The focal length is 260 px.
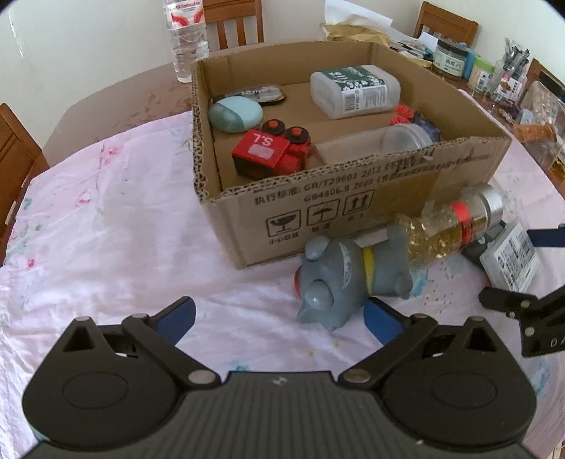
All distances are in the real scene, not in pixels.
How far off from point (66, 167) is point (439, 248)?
43.0 cm

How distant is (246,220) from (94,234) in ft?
0.553

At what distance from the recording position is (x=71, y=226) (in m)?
0.210

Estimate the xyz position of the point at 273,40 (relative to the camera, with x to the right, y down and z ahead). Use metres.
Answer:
(-0.030, -0.931, 0.985)

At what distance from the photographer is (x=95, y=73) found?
80.1cm

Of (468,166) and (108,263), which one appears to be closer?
(468,166)

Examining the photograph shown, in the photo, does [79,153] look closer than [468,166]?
No

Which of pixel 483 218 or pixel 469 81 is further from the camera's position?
pixel 469 81

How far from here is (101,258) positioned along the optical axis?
0.187m

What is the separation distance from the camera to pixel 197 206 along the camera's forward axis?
21.7 centimetres

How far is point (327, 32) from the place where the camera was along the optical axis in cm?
37.7

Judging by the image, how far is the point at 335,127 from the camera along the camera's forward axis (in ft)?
0.809

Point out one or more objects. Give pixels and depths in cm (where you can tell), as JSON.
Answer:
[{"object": "white bottle", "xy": [355, 90], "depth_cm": 22.5}, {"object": "clear labelled plastic case", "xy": [511, 254]}, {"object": "cardboard box", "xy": [353, 197], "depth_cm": 14.9}, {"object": "grey toy animal", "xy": [338, 278], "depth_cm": 13.5}, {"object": "red toy truck", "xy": [272, 150], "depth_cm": 18.5}, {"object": "water bottle", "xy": [185, 35]}]

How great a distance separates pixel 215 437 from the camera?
0.039m

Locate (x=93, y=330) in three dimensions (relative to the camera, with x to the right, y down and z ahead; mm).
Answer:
(-66, 33, 71)

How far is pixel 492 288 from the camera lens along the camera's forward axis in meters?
0.145

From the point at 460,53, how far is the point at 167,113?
1.858 ft

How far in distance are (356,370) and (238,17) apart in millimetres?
1237
